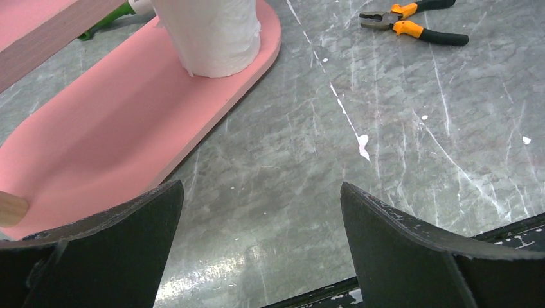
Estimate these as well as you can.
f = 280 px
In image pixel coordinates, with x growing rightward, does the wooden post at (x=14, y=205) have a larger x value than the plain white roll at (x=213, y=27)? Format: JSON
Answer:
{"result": "no"}
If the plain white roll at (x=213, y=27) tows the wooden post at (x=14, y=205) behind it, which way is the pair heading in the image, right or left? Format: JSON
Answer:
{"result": "right"}
